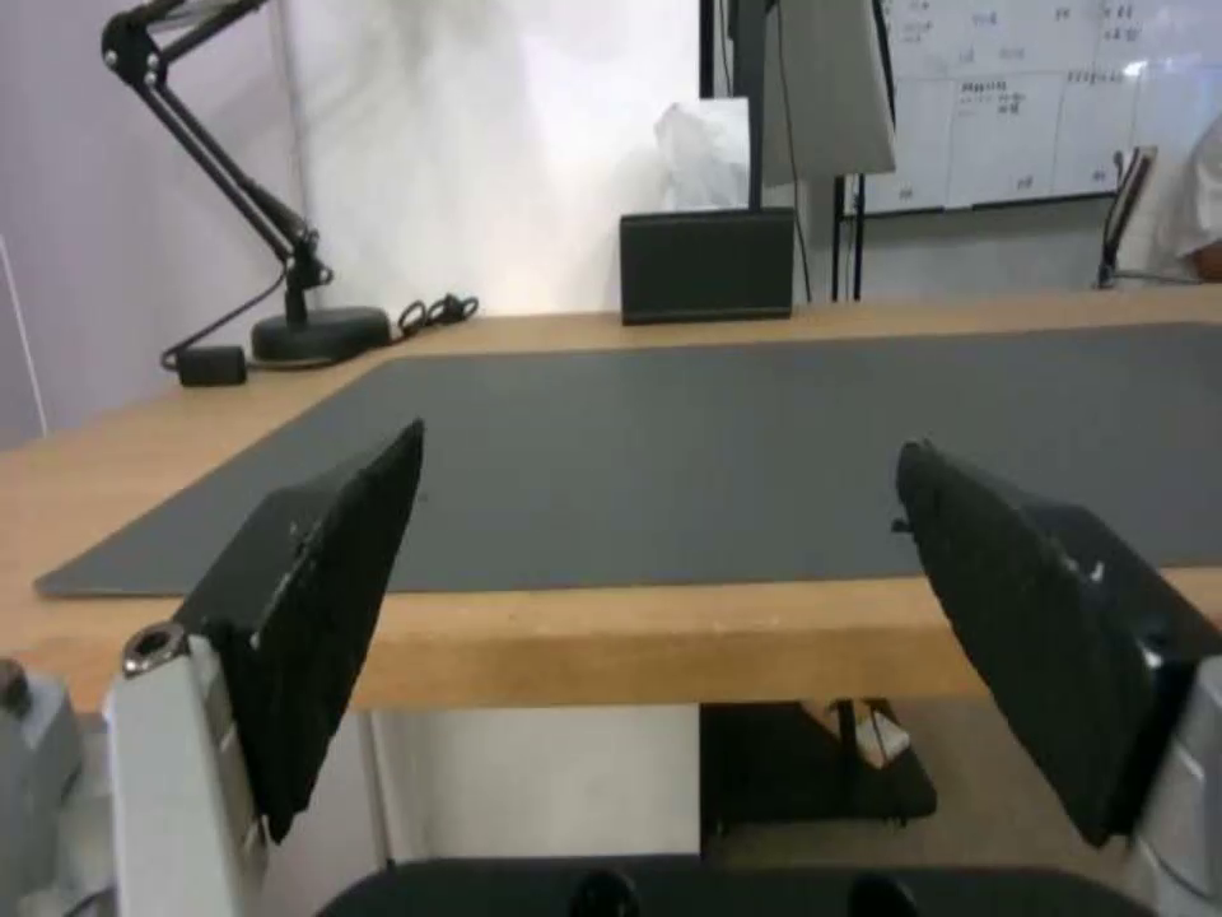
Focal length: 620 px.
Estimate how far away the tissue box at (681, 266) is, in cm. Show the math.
Real span ~ 19.5 cm
Edge pixels: (622, 269), (792, 262)
Span in pixels = sqrt((792 - 622)**2 + (269 - 262)**2) = 170 px
Depth = focal length * real span / span in pixels = 620 * 19.5 / 170 = 71.1 cm
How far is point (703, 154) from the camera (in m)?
0.728
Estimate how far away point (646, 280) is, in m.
0.719
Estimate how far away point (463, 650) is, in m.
0.223
